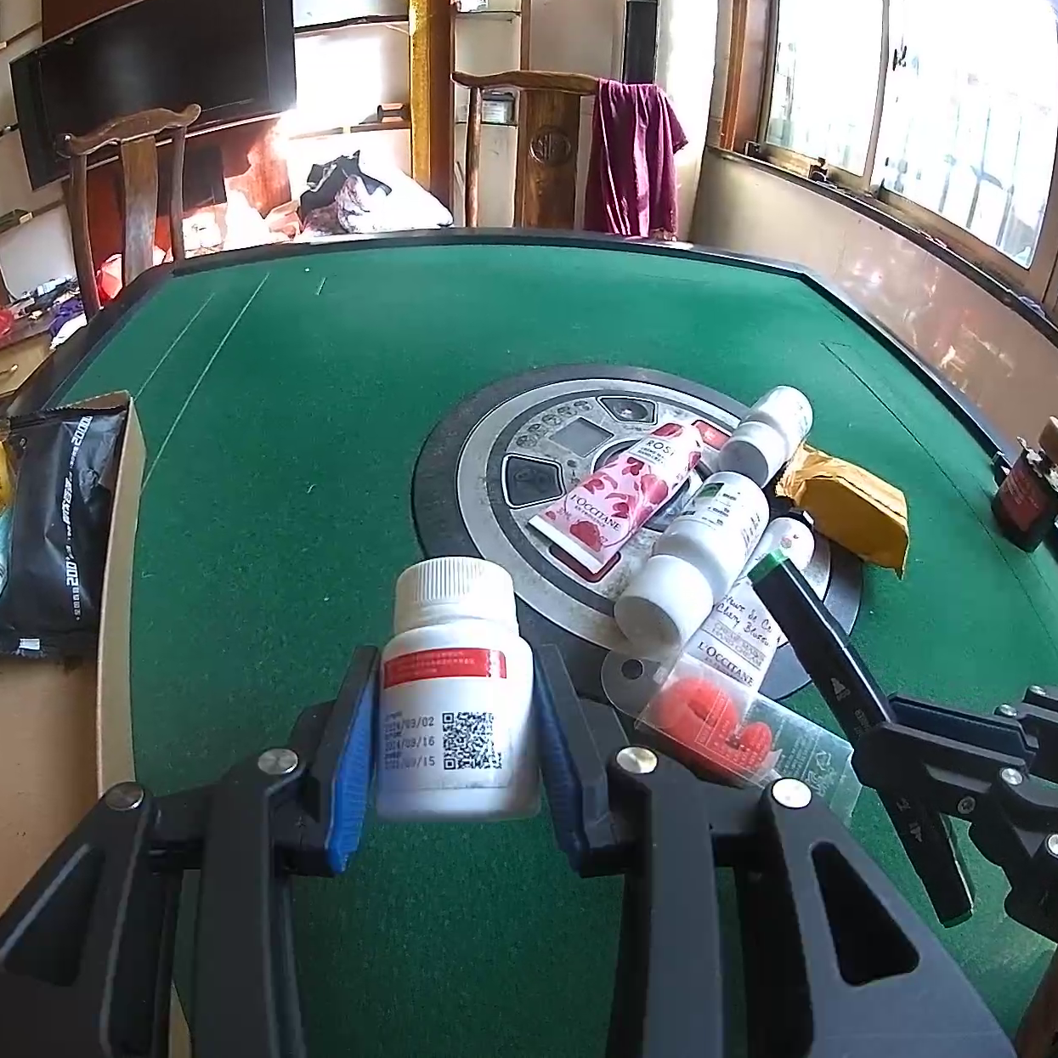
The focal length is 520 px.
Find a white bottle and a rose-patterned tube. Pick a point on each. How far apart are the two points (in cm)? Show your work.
White bottle: pixel (456, 726), depth ≈ 9.1 cm
Rose-patterned tube: pixel (612, 503), depth ≈ 21.2 cm
Offset across the image ≈ 8.0 cm
Depth offset = 21.2 - 9.1 = 12.1 cm
Total distance = √(offset across the image² + depth offset²) = √(8.0² + 12.1²) = 14.5 cm
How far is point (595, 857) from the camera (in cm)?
6.3
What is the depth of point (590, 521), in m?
0.209
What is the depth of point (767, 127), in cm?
122.3
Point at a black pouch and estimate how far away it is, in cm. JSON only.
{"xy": [65, 454], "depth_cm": 18.2}
